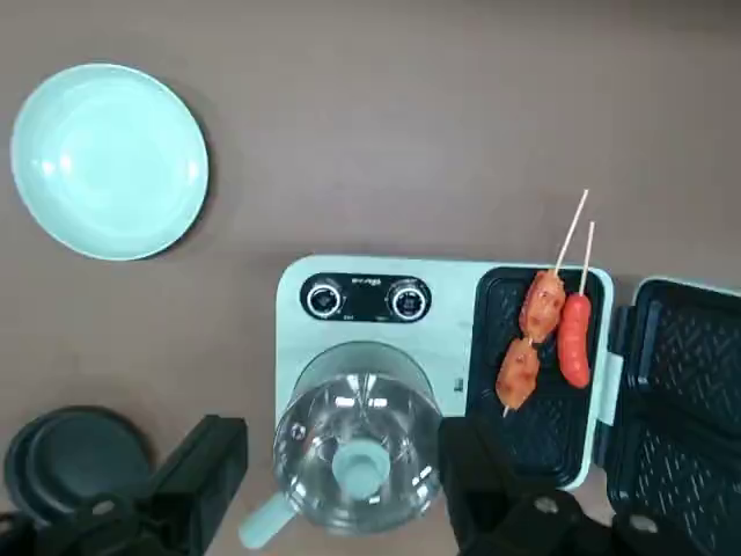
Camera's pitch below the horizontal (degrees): 81
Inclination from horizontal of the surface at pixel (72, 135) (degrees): 3
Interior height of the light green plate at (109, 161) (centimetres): 1.6
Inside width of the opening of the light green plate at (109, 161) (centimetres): 18.7
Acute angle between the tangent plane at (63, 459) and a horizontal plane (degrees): 2
